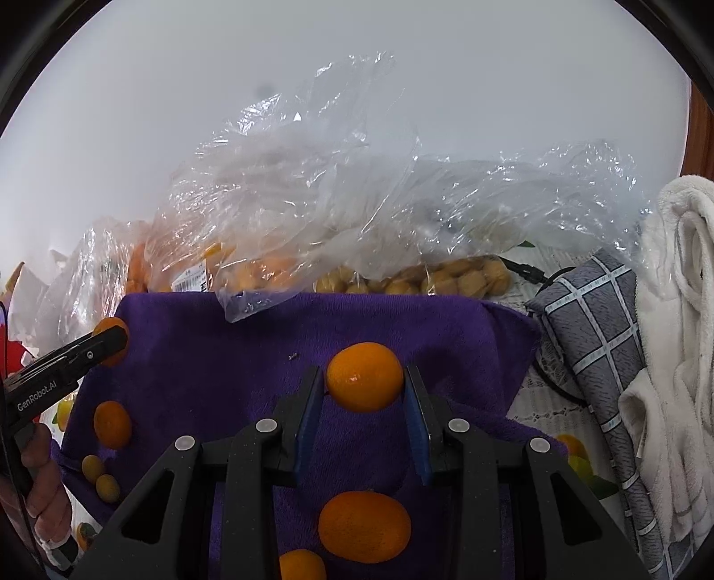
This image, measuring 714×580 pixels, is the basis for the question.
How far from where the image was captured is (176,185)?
0.220 meters

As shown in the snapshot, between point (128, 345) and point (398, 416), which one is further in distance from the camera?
point (128, 345)

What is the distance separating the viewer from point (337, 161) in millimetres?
179

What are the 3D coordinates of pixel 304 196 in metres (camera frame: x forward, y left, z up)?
(0.190, 0.043, 0.080)

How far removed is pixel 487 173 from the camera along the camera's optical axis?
12.7cm

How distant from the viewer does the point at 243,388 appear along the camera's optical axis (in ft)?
0.567

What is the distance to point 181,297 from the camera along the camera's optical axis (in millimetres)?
197

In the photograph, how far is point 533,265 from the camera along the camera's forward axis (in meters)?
0.208

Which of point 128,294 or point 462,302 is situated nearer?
point 462,302

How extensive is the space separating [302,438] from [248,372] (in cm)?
12.4

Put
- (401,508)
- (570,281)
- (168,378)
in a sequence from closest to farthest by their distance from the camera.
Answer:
(401,508) < (570,281) < (168,378)

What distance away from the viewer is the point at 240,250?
7.94 inches

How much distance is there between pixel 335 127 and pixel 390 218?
0.076 metres

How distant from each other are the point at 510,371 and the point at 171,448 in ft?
0.588

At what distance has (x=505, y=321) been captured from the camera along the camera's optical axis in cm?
16.4

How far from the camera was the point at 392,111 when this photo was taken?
0.525 feet

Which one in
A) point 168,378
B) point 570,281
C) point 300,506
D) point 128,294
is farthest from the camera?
point 128,294

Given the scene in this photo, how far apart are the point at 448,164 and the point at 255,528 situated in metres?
0.181

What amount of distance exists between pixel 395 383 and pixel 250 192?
19.3 centimetres

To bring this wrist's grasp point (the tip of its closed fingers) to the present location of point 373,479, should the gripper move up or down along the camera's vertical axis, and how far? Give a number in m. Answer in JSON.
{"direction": "down", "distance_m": 0.058}

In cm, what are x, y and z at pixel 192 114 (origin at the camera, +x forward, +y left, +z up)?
(18.4, 16.8, 18.6)

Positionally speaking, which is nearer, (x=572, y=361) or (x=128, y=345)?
(x=572, y=361)

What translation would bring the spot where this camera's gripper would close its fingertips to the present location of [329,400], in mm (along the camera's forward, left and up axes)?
(33, 22, -24)

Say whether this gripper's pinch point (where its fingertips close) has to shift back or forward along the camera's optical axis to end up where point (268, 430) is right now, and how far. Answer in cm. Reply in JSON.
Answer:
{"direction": "back", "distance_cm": 5.6}

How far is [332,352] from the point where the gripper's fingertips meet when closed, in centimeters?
5.8

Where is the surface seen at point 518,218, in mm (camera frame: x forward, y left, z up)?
(128, -86, 47)

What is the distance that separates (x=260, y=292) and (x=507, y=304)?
181mm
